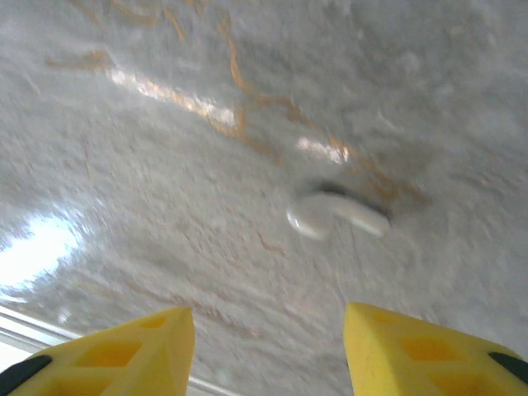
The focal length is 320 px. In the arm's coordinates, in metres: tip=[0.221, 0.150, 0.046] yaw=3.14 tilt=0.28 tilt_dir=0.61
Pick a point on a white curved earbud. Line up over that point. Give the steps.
White curved earbud: pixel (310, 214)
Spot straight below the gripper: (289, 239)
Error right in the picture ≈ 0.007 m
Error up in the picture ≈ 0.020 m
Picture right, in the arm's axes = (cos(yaw), sin(yaw)) = (cos(3.14), sin(3.14)) = (-1.000, 0.002)
Picture up, in the arm's axes = (-sin(yaw), cos(yaw)) = (-0.002, -1.000)
Move = error right × picture right + error up × picture up = 0.007 × (-1.000, 0.002) + 0.020 × (-0.002, -1.000) = (-0.007, -0.020) m
Target = tip + move = (0.221, 0.150) + (-0.007, -0.020) = (0.214, 0.130) m
Distance to move = √((-0.007)² + (-0.020)²) = 0.021 m
Lined up before the move (within 0.02 m)? 0.021 ≥ 0.02, so no
